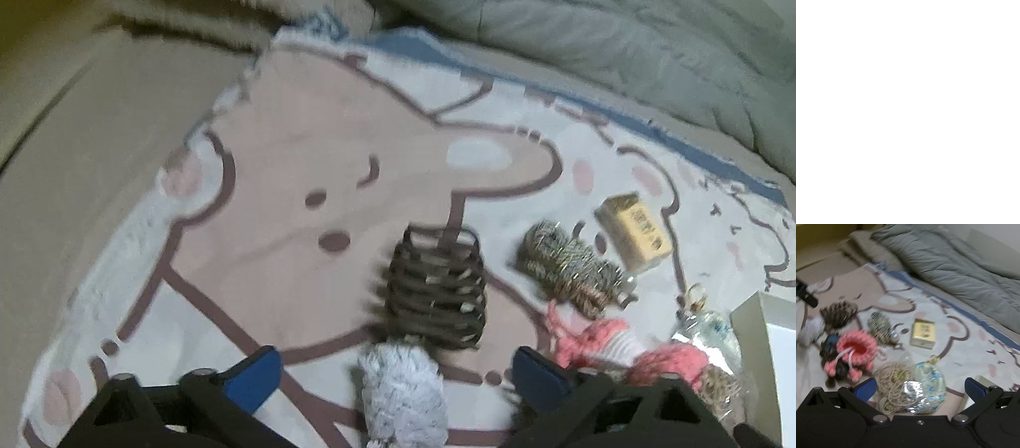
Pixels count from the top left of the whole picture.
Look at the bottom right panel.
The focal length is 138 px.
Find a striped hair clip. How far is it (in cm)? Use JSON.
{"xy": [881, 327], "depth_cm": 29.8}
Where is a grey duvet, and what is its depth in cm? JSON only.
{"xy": [965, 264], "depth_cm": 65.0}
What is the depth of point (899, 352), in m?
0.297
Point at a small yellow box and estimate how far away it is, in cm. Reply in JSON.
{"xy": [923, 333], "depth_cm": 31.9}
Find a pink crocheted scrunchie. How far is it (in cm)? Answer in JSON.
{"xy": [855, 347], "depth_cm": 18.8}
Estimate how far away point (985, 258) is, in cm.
83.9
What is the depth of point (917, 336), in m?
0.310
